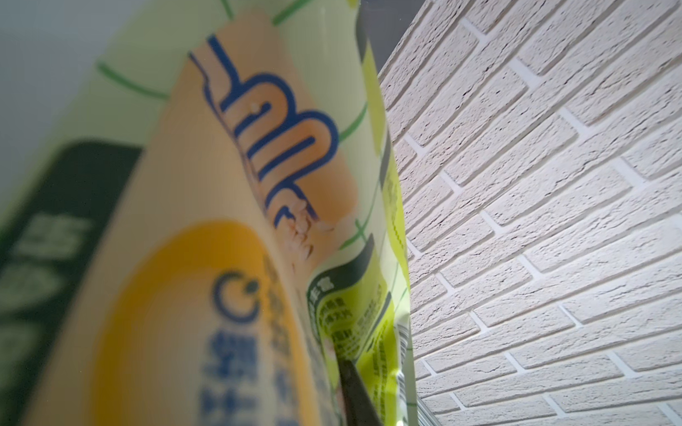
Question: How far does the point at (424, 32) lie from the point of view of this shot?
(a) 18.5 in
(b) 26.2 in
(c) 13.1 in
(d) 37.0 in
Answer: a

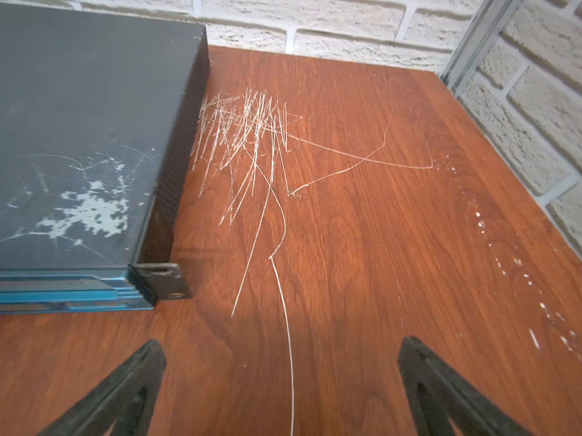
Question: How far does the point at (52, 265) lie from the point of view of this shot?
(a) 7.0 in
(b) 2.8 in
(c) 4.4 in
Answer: c

